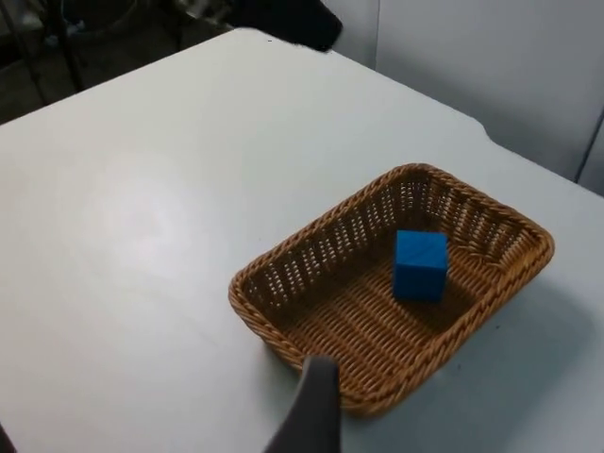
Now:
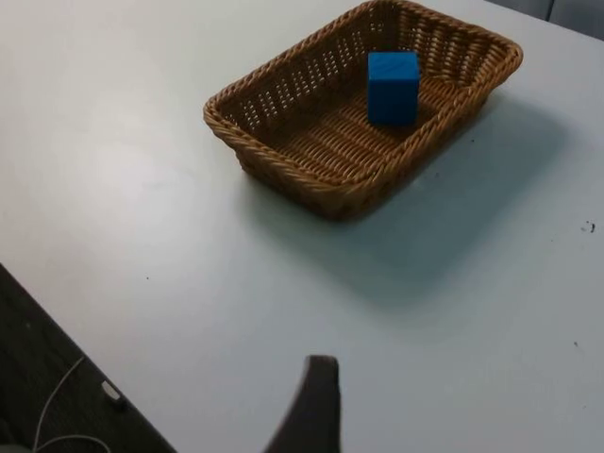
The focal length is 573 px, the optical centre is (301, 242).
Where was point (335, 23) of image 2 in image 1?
[366, 190]
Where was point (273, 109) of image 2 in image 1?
[298, 276]
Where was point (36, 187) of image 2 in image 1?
[55, 343]
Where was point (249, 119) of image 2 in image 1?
[273, 289]
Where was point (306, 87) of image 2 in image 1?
[332, 252]
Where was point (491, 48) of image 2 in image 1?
[521, 233]
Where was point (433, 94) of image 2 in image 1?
[460, 268]
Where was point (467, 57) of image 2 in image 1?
[497, 234]
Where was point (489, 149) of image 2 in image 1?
[515, 341]
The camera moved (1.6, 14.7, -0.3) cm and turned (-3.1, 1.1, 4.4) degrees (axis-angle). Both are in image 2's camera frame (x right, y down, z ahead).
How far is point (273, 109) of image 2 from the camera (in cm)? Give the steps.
In image 1: (298, 276)
Lens distortion: small
With the camera's turn undone = (298, 276) rotated by (3.1, -1.1, -4.4) degrees = (288, 246)
Parallax in y = 246 - 109 = 137 px
Pixels from centre = 246 - 242 = 4 px
Depth = (focal length * move down - pixels from centre * move ahead) / parallax = (573 * 14.7 - 4 * (-0.3)) / 137 = (8423.1 - (-1.2)) / 137 = 8424.3 / 137 = 61.5 cm
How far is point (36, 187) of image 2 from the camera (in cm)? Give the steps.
In image 1: (55, 343)
Lens distortion: small
With the camera's turn undone = (55, 343) rotated by (3.1, -1.1, -4.4) degrees = (51, 331)
Parallax in y = 331 - 187 = 144 px
Pixels from centre = 331 - 242 = 89 px
Depth = (focal length * move down - pixels from centre * move ahead) / parallax = (573 * 14.7 - 89 * (-0.3)) / 144 = (8423.1 - (-26.7)) / 144 = 8449.8 / 144 = 58.7 cm
